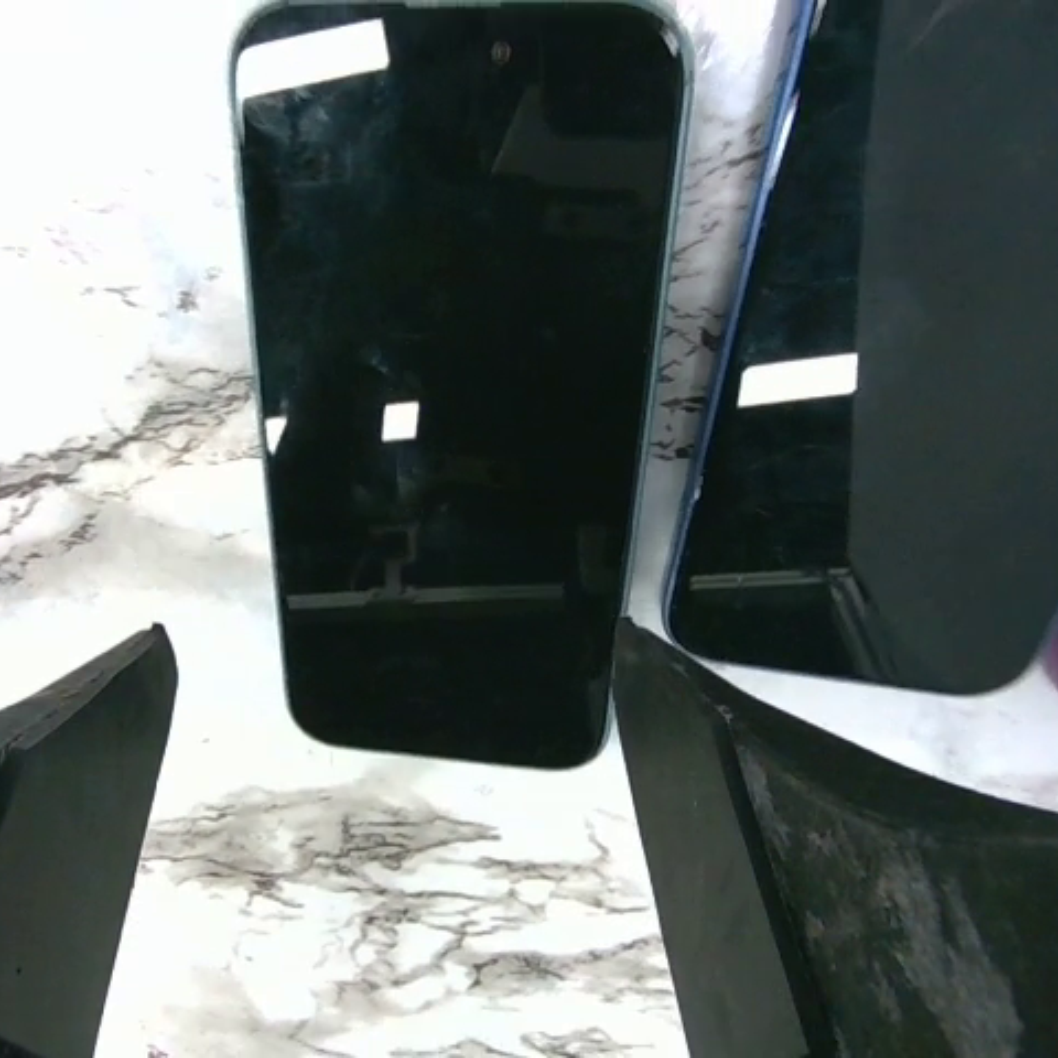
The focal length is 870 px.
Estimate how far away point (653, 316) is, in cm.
14.2
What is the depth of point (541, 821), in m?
0.209
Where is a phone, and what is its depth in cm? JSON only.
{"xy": [457, 170], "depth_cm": 13.6}
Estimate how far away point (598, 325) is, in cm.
14.4
